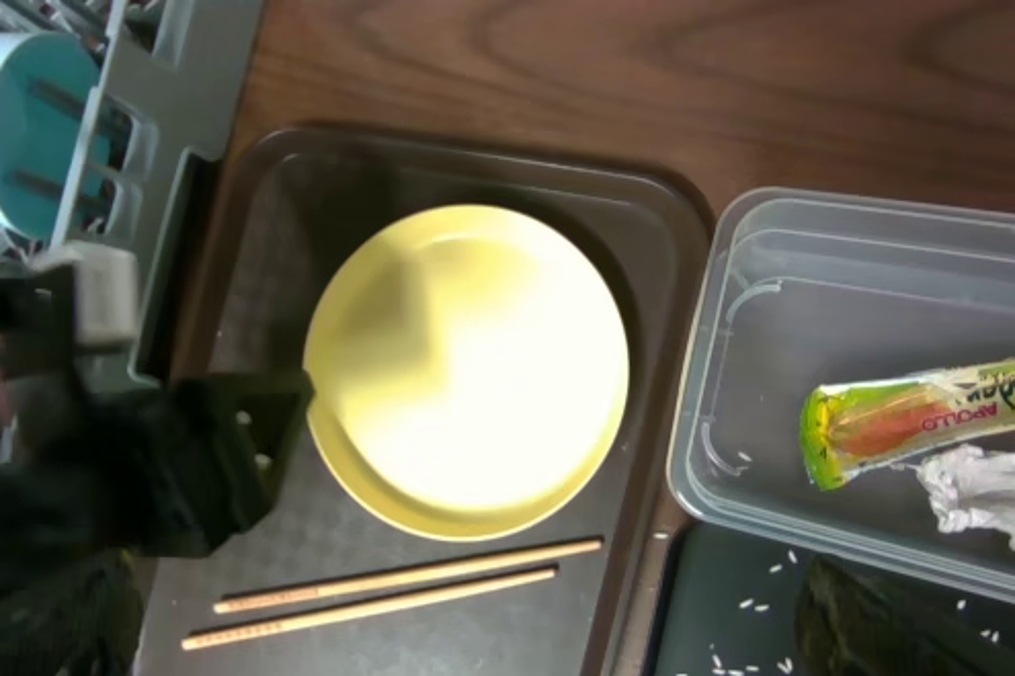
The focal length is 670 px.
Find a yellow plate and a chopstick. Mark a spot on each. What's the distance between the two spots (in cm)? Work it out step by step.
Yellow plate: pixel (468, 351), depth: about 38.8 cm
Chopstick: pixel (480, 564), depth: about 37.6 cm
Offset across the image: about 12.1 cm
Depth offset = 38.8 - 37.6 = 1.2 cm
Total distance = sqrt(offset across the image^2 + depth offset^2) = sqrt(12.1^2 + 1.2^2) = 12.2 cm
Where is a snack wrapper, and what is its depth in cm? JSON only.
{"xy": [872, 420], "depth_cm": 30.6}
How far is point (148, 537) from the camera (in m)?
0.26
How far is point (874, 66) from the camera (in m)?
0.35
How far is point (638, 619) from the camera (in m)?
0.35
